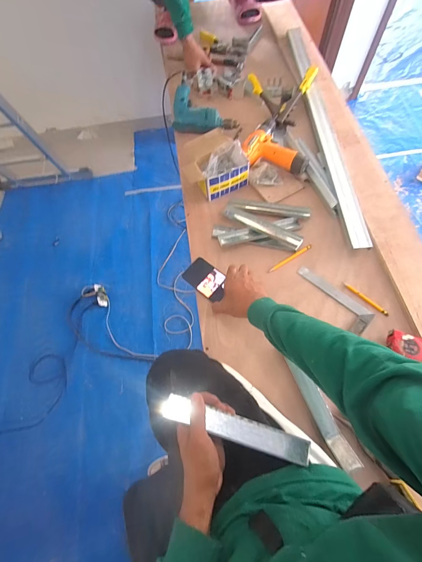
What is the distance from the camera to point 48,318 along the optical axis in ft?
4.517

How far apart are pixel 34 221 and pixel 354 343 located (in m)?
1.737

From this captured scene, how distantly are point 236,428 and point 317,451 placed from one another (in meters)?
0.145

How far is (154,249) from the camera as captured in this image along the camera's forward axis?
152.7cm

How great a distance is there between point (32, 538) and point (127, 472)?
1.298ft

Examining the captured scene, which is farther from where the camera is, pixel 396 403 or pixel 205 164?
pixel 205 164

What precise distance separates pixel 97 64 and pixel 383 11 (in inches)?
62.40

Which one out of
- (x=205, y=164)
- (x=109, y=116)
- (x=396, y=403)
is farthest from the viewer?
(x=109, y=116)

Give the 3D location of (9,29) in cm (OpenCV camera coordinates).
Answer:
(-103.6, -129.3, 145.3)

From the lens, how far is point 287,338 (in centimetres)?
46.4

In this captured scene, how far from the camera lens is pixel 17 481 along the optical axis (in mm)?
1122

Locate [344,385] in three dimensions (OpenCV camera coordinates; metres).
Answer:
(0.172, 0.134, 0.363)

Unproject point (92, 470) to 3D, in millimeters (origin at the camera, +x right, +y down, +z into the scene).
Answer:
(-472, 758, 1129)

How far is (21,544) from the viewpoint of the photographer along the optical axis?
1.055 meters

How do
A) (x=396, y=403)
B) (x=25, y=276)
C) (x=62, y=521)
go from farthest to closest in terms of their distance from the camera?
(x=25, y=276) → (x=62, y=521) → (x=396, y=403)

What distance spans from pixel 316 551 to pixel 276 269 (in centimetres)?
53.5

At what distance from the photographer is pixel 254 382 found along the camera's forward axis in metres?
0.606

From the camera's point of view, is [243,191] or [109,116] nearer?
[243,191]

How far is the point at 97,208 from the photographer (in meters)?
1.634

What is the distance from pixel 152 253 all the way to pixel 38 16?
1362 millimetres

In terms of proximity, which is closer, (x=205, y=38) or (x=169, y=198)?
(x=205, y=38)

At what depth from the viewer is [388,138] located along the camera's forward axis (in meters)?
1.762

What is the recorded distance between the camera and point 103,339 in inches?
53.52
